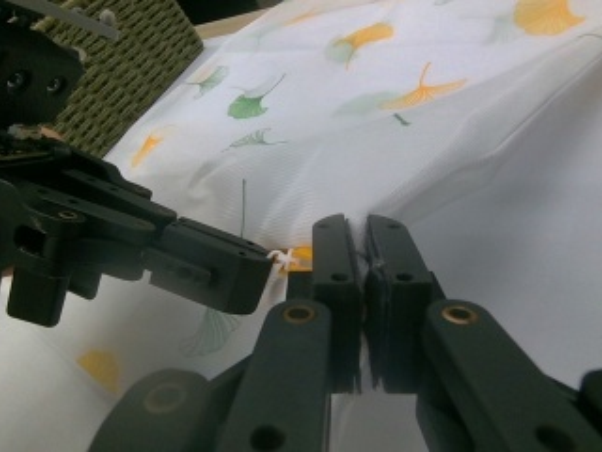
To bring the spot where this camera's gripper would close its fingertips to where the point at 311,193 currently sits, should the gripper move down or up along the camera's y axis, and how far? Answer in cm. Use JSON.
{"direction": "up", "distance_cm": 2.2}

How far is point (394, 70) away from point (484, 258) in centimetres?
17.7

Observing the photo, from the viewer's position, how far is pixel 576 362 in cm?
13.1

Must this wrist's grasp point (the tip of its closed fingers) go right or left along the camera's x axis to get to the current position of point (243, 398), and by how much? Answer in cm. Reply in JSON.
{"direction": "left", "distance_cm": 2.2}

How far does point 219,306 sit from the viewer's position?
0.133m

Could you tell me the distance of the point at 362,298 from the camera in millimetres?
83

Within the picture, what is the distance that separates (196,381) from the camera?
0.058 meters

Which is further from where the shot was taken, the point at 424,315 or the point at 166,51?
the point at 166,51

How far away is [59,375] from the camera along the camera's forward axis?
248 mm

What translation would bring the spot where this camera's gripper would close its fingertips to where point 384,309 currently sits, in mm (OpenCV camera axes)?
(2, 8, -31)

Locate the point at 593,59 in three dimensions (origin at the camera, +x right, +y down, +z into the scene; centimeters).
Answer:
(14.8, -8.5, 19.9)

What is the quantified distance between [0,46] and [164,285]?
91mm

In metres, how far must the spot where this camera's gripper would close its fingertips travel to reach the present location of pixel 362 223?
0.020

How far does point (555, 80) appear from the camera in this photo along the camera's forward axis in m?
0.186

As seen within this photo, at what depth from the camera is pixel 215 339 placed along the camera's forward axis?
209mm

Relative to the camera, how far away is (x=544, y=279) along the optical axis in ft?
0.497

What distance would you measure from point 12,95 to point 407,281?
149 mm

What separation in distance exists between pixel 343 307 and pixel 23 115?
0.147m

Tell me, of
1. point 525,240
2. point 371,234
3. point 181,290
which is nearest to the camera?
point 371,234

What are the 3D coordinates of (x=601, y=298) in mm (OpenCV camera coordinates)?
(107, 26, 139)

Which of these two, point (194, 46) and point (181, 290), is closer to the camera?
point (181, 290)

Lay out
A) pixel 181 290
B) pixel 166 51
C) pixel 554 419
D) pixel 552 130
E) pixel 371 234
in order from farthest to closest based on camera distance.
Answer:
pixel 166 51, pixel 552 130, pixel 181 290, pixel 371 234, pixel 554 419

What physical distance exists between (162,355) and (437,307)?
185 mm

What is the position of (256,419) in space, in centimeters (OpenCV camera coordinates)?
(-0.5, 2.4, 5.1)

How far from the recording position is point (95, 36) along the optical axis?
16.60 inches
